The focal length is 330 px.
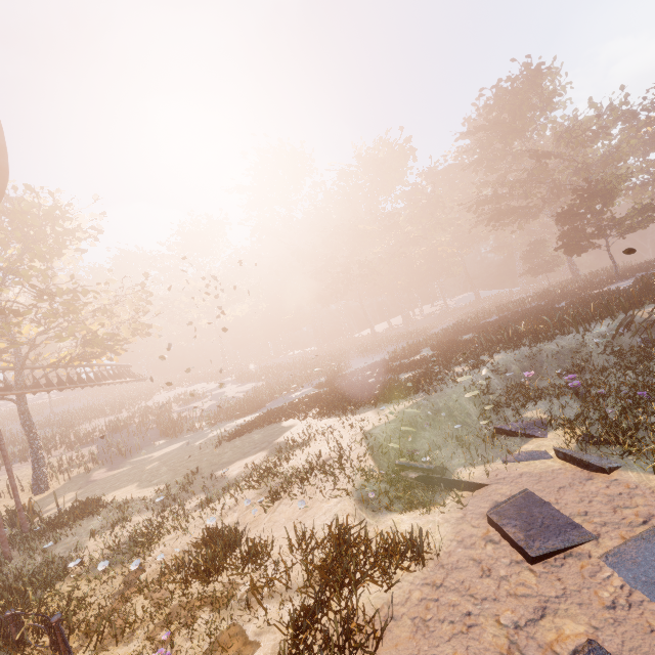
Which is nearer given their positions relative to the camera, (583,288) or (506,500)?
(506,500)

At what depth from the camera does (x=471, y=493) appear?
7008mm

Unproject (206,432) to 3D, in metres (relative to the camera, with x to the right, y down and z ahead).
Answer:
(-9.30, 8.05, 25.12)

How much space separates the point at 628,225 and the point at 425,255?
160 feet

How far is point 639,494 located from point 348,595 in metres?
4.99

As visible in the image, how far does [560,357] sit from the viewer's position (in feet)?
42.5

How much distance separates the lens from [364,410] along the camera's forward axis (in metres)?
13.6

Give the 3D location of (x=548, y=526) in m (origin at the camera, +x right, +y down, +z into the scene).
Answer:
(3.57, 3.22, 5.30)

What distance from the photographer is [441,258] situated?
73562mm

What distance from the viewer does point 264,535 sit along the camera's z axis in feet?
24.0

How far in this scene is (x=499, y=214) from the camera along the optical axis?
39.6 m

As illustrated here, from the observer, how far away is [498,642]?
3873mm

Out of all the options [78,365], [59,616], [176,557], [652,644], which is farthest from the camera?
[78,365]

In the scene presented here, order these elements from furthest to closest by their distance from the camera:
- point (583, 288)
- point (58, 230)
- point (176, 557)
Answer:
point (583, 288)
point (58, 230)
point (176, 557)

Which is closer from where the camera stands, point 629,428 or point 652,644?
point 652,644

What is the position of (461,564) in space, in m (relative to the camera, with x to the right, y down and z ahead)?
(2.13, 3.78, 5.22)

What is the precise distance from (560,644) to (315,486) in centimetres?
603

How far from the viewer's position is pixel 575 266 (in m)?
42.5

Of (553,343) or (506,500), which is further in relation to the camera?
(553,343)

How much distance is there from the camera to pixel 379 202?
5803 centimetres

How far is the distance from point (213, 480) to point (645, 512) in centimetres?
1296

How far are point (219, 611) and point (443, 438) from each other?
7.22m

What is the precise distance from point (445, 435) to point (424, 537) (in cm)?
439
